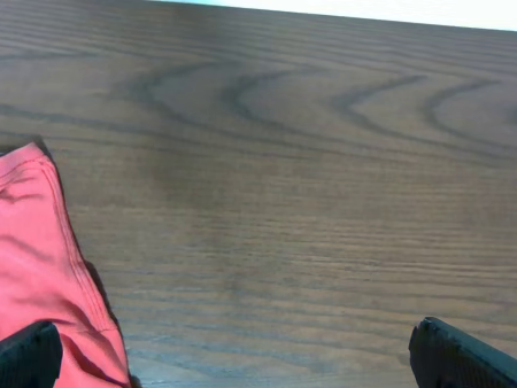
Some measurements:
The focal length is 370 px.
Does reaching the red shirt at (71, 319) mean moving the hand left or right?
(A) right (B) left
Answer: B
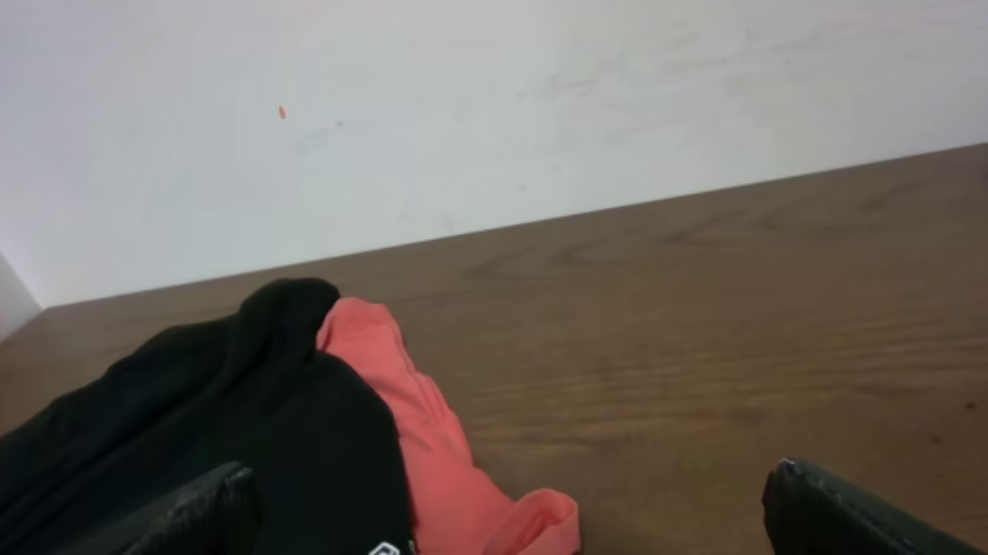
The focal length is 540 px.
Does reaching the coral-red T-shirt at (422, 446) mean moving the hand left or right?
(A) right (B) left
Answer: B
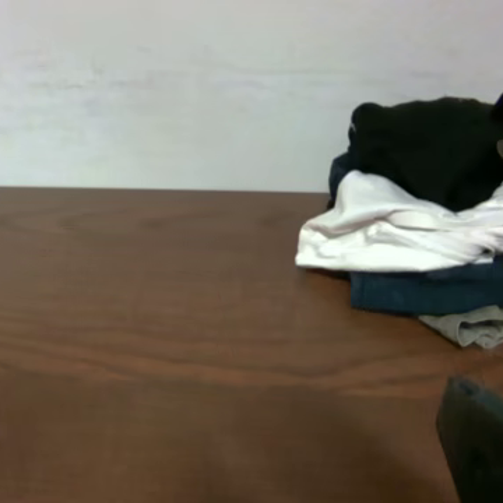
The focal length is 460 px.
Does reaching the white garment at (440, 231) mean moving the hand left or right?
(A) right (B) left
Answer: A
